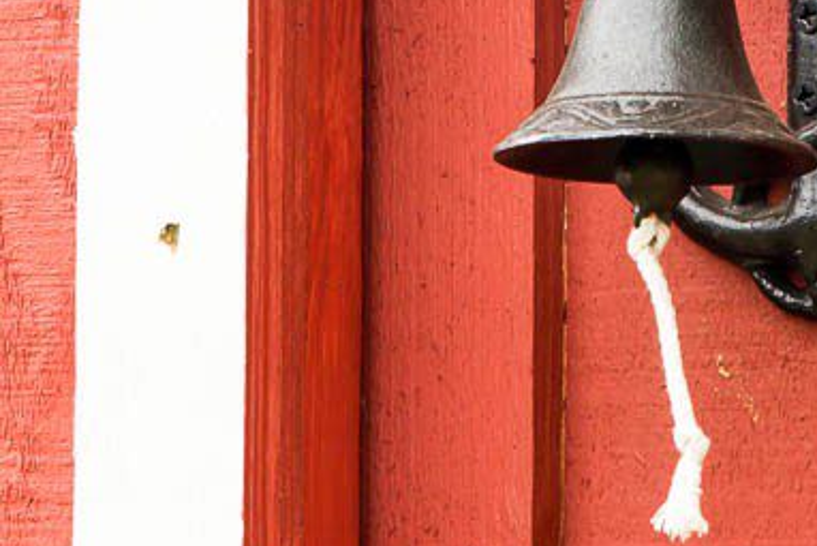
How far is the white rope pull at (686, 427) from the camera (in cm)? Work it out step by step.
Edge pixels: (655, 217), (686, 543)
Real size ≈ 8.9 cm
Apparent size = √((686 - 655)² + (543 - 217)²) = 327 px
Focal length ≈ 9050 px
Depth = focal length × real size / apparent size = 9050 × 8.9 / 327 = 246.3 cm
